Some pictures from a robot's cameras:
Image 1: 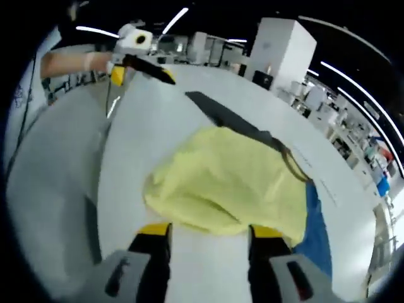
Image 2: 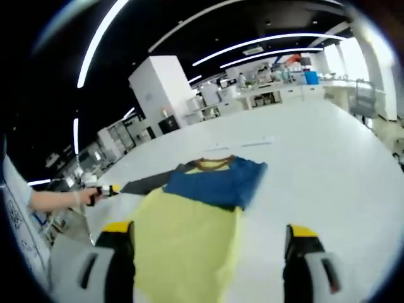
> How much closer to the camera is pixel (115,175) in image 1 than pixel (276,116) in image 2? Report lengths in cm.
41.7 centimetres
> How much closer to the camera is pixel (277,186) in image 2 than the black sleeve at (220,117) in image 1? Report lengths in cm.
16.7 centimetres
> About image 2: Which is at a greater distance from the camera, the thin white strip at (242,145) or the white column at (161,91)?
The white column
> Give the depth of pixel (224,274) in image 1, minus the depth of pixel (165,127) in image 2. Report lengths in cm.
-263.2 centimetres
